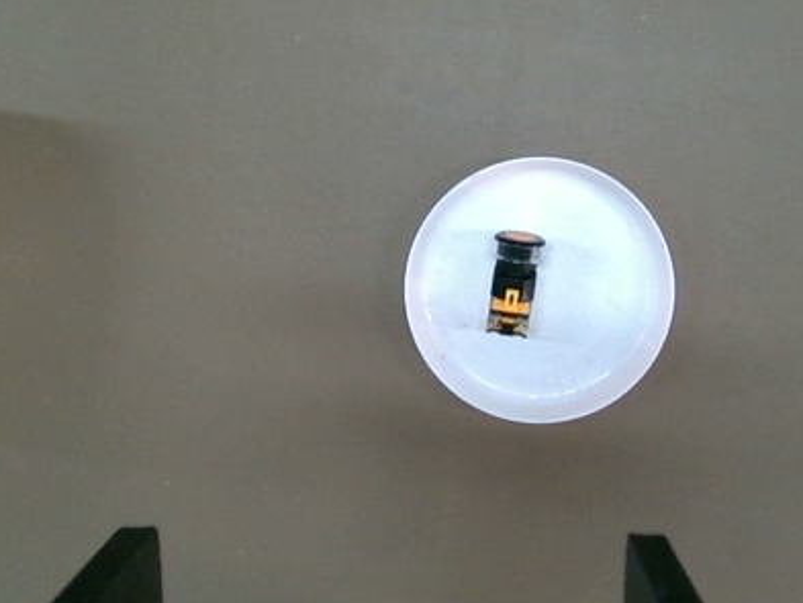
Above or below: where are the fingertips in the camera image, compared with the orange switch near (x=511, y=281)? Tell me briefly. The fingertips appear below the orange switch near (x=511, y=281) in the camera image.
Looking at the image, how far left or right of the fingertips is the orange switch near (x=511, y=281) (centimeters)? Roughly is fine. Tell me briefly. For the orange switch near (x=511, y=281): 5 cm right.
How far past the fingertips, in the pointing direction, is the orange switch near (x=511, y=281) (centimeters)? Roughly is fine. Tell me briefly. Around 37 cm to go.
